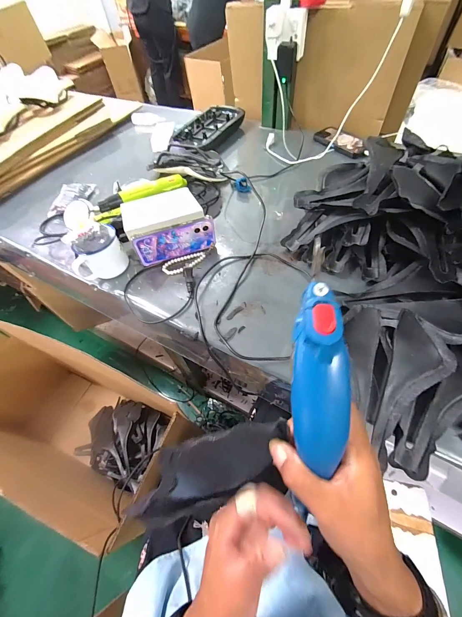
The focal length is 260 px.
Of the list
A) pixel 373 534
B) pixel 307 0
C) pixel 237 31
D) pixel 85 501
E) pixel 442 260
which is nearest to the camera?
pixel 373 534

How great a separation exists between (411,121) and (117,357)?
2.508 meters

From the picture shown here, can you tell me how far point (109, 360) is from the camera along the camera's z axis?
1.445m

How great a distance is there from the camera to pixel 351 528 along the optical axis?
0.178m

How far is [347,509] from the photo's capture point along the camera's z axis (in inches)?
7.08

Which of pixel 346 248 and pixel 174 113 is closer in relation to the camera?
pixel 346 248

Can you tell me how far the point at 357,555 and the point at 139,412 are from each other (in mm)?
1056

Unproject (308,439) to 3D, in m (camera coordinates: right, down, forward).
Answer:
(0.058, 0.097, 0.191)

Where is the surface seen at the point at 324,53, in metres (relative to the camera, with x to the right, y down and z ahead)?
(0.258, -0.703, 0.708)

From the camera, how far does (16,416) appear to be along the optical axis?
44.67 inches

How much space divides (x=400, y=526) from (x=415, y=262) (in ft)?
1.528

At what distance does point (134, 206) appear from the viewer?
54.1cm

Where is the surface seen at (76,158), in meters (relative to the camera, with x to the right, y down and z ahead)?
(-0.528, -0.514, 0.878)

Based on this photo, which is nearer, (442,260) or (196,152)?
(442,260)

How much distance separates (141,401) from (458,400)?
1.079 metres

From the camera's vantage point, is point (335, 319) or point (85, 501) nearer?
point (335, 319)

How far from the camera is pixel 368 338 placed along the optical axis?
395 millimetres

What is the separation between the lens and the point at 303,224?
0.554 m

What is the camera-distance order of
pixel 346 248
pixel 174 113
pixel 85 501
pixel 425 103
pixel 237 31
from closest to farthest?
1. pixel 346 248
2. pixel 237 31
3. pixel 85 501
4. pixel 174 113
5. pixel 425 103

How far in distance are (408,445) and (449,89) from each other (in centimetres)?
235.8

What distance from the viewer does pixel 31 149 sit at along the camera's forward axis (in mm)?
809

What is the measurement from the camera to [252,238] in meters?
0.590

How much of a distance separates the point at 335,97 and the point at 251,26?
31.4cm
